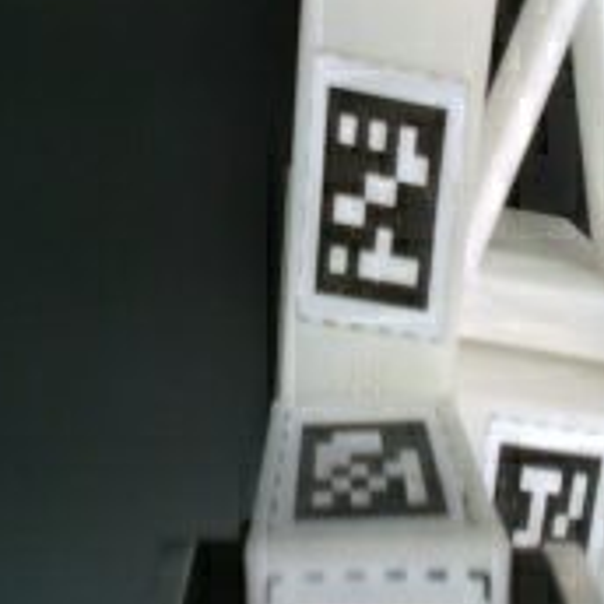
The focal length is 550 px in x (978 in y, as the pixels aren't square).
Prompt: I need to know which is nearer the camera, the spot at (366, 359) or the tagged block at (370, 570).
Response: the tagged block at (370, 570)

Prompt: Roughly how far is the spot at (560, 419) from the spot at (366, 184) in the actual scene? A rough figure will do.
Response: about 4 centimetres

